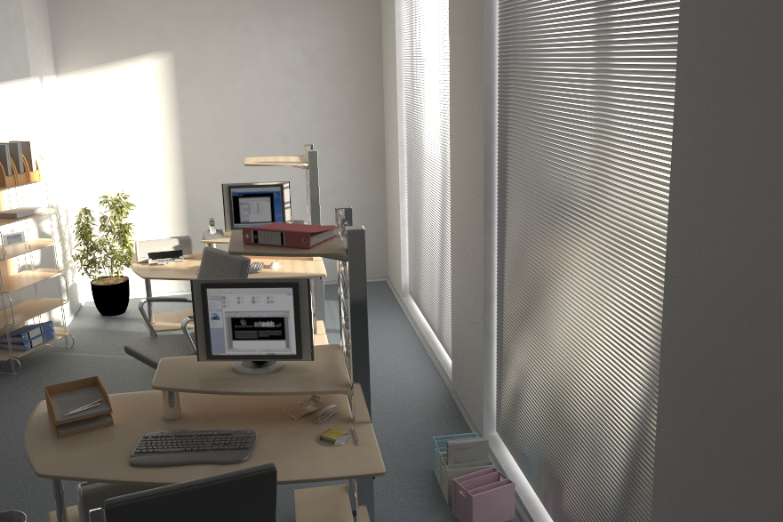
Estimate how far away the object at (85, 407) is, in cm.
335.7
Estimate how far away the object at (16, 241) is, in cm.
593.1
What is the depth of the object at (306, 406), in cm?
342.7
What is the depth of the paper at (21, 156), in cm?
600.2
